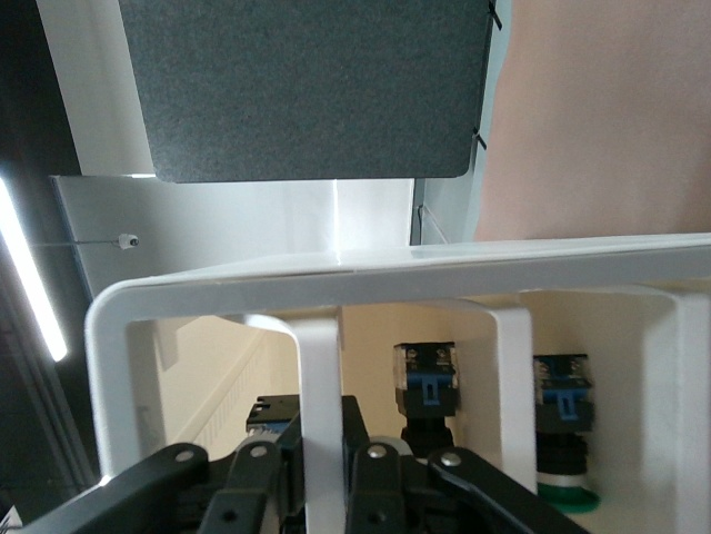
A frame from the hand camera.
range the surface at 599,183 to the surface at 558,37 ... 6.2 inches
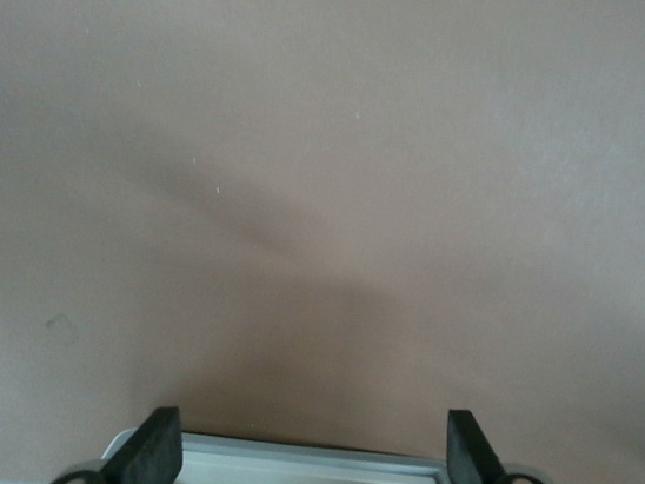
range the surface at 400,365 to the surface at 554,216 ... 6.3 inches
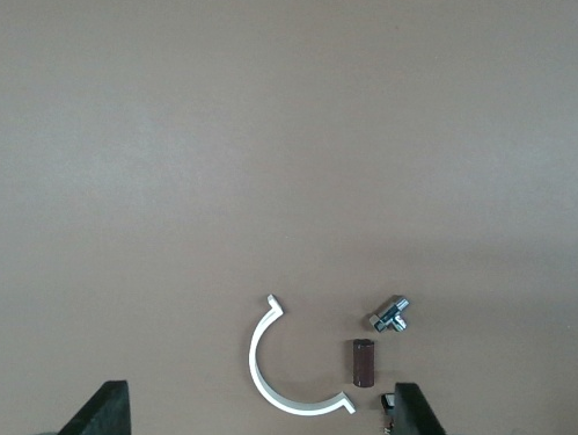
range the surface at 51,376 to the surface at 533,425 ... 27.5 inches
